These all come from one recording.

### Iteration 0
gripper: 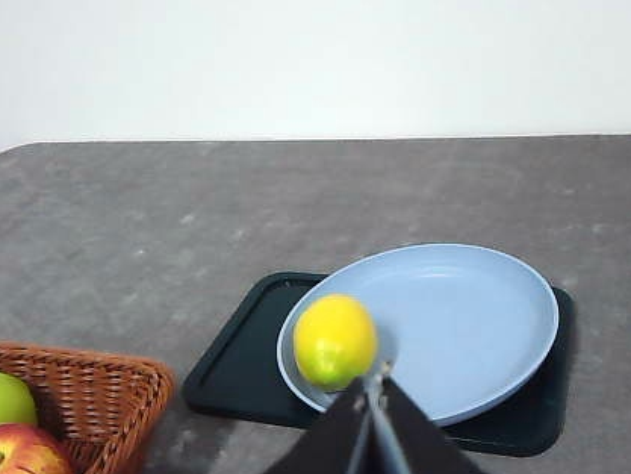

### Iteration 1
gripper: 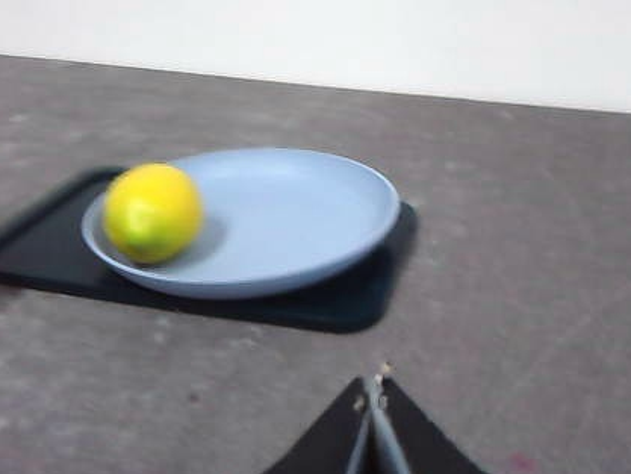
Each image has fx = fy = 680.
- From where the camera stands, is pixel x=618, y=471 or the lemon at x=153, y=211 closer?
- Pixel x=618, y=471.
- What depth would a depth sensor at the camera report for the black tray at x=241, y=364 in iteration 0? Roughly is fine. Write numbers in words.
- Fifty-one centimetres.
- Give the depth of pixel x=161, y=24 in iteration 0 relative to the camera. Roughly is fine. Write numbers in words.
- Eighty-six centimetres.
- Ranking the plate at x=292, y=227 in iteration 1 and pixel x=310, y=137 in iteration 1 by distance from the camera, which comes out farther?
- Pixel x=310, y=137 in iteration 1.
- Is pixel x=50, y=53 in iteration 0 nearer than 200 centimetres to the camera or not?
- Yes.
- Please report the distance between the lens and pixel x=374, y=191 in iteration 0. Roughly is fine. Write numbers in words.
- Seventy-two centimetres.
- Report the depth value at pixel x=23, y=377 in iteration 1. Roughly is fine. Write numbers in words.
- Thirty-six centimetres.
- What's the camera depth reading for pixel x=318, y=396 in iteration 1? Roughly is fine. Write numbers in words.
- Thirty-four centimetres.
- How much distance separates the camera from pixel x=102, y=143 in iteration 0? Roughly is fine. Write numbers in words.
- Ninety-nine centimetres.
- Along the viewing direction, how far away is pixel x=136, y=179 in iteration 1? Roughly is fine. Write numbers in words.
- Forty-two centimetres.
